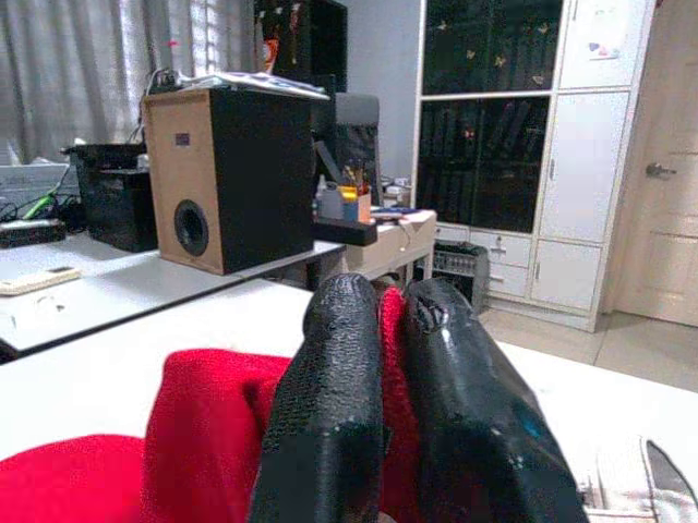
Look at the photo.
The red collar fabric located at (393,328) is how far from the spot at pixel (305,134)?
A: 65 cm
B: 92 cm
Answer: B
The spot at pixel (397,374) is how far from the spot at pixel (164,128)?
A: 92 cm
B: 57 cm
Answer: A
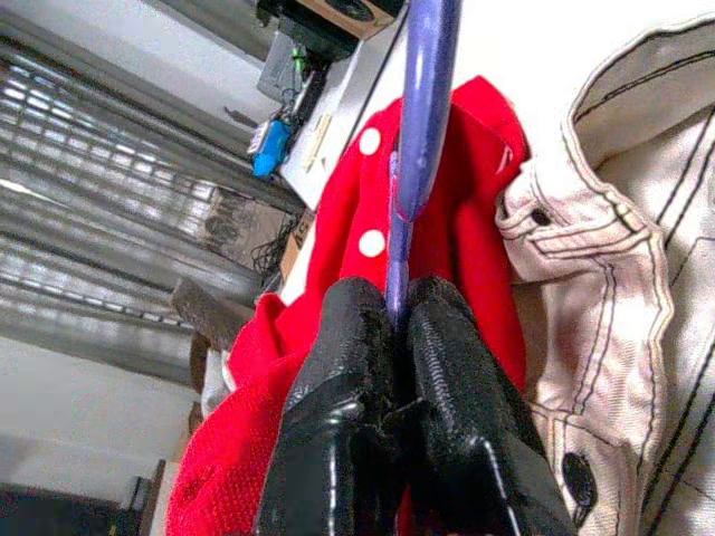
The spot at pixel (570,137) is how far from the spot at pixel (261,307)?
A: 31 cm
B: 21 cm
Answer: A
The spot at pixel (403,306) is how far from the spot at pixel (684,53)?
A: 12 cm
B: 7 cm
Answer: A
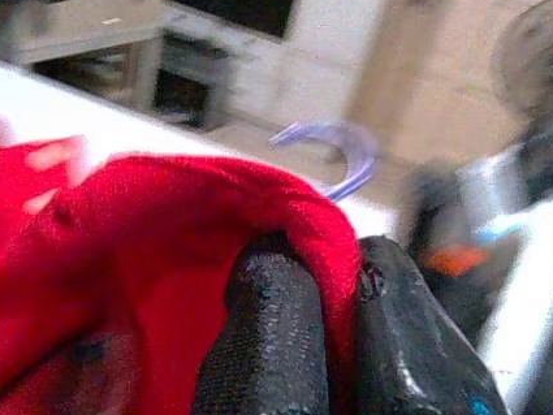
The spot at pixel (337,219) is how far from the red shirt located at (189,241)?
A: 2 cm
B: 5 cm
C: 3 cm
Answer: C
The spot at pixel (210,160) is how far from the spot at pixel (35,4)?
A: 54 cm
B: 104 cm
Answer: B
